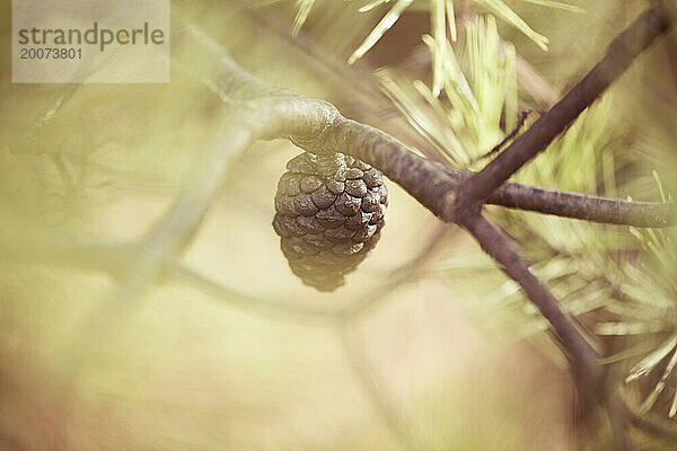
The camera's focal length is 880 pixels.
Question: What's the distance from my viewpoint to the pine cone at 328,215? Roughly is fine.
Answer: 34 cm

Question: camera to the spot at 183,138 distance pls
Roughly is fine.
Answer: 45 cm

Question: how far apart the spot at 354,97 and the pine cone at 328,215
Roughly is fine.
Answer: 13 cm

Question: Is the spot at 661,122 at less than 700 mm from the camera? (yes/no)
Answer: yes

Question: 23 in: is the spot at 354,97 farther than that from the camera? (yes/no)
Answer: no

